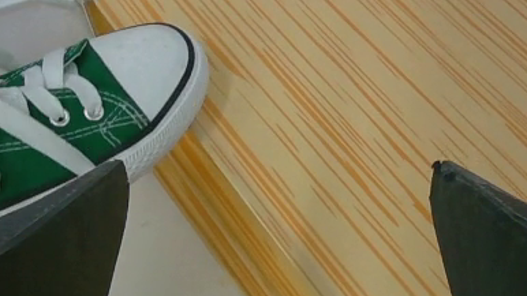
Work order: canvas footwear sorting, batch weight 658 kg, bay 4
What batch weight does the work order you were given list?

The work order lists a batch weight of 658 kg.

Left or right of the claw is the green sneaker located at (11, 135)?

left

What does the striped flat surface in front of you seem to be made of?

Wood or wood-look laminate

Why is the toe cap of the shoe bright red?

The toe cap isn't red; it is white.

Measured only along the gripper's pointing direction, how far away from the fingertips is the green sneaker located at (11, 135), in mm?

66 mm

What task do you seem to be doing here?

I seem to be handling or moving a shoe, though the exact goal isn't clear.

